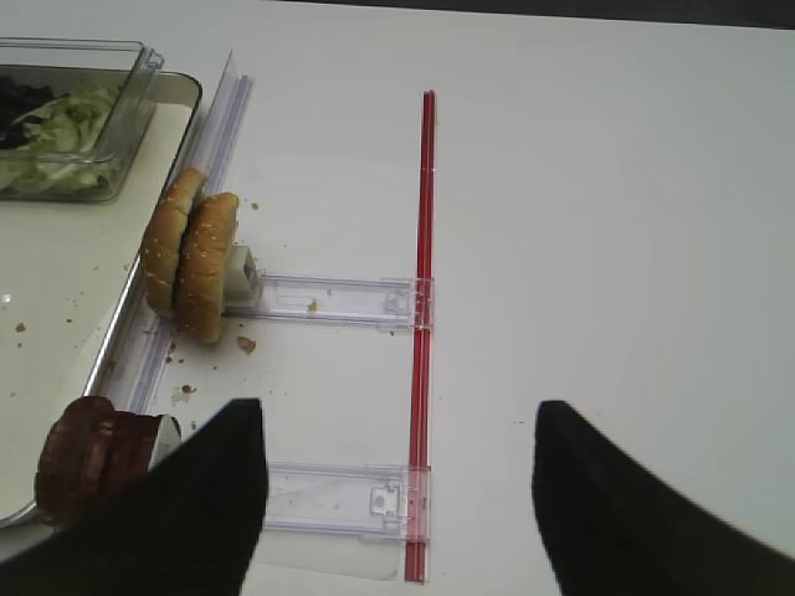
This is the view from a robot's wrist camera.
Quick sanity check: is the tray at <67, 255> closer than 19 cm to the end effector tips?
No
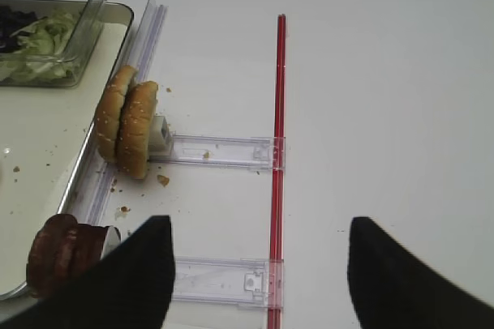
Quick sanity check: is the tray at <44, 121> closer than 72 cm to the end effector tips?
Yes
